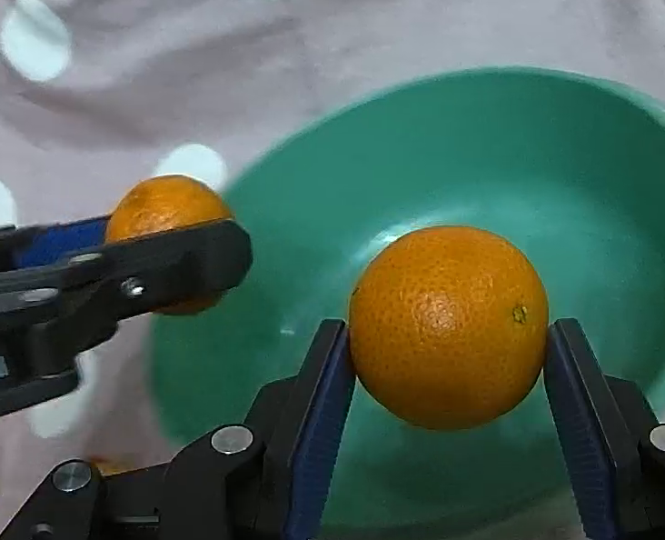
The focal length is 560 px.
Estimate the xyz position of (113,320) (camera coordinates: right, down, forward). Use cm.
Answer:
(-5.0, 1.2, 11.9)

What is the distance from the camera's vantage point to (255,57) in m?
0.377

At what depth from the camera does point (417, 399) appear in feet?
0.346

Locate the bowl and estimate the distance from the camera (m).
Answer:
(636, 147), 0.188 m

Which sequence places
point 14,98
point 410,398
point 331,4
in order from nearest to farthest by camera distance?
point 410,398
point 331,4
point 14,98

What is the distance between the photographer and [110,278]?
0.390 ft

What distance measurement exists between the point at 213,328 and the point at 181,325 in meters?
0.017

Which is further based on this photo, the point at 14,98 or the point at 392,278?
the point at 14,98

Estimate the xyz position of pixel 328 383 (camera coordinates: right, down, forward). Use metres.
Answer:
(-0.001, 0.021, 0.103)

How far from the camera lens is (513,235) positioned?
25.9cm

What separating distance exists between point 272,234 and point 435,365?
173 mm

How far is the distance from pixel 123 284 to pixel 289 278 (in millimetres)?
151

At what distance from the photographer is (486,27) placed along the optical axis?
1.148ft

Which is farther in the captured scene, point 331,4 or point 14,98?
point 14,98

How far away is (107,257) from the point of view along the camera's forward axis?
12.2 cm

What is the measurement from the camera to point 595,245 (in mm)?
229

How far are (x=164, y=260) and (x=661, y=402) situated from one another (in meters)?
0.120

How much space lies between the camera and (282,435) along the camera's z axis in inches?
3.43
